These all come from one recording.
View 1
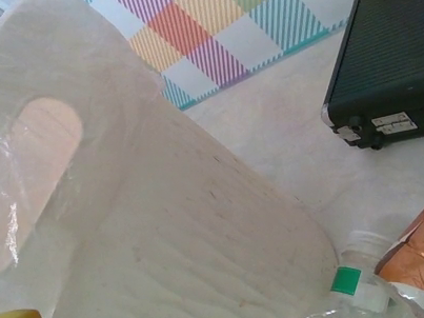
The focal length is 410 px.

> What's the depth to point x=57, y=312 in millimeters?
196 mm.
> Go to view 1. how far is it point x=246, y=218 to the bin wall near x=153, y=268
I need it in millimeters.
80 mm.
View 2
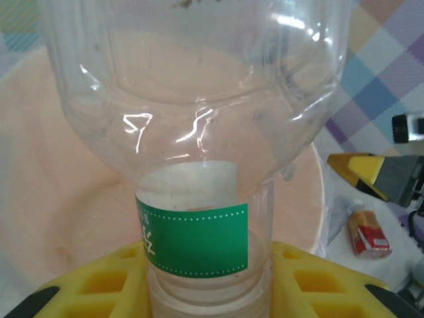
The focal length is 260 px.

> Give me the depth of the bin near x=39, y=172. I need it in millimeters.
253 mm.
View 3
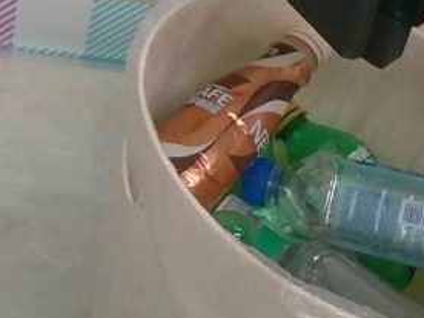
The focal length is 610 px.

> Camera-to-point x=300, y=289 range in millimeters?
236 mm.
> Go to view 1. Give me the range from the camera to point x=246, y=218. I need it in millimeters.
282 mm.
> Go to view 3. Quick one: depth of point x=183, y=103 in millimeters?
420 mm.
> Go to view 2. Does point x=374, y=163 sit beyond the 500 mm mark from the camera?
No.
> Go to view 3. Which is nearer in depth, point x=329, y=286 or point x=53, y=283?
Point x=329, y=286.
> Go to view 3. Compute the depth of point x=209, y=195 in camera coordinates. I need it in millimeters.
366 mm.
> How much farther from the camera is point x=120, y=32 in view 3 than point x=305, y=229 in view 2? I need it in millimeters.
555 mm.
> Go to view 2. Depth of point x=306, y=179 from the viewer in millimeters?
241 mm.
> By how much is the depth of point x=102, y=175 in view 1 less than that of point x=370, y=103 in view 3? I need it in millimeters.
252 mm.
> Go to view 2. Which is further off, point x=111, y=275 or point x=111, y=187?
Point x=111, y=187.
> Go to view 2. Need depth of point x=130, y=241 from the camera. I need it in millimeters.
415 mm.
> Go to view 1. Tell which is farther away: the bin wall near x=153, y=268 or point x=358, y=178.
Point x=358, y=178.
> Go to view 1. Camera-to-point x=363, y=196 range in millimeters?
369 mm.
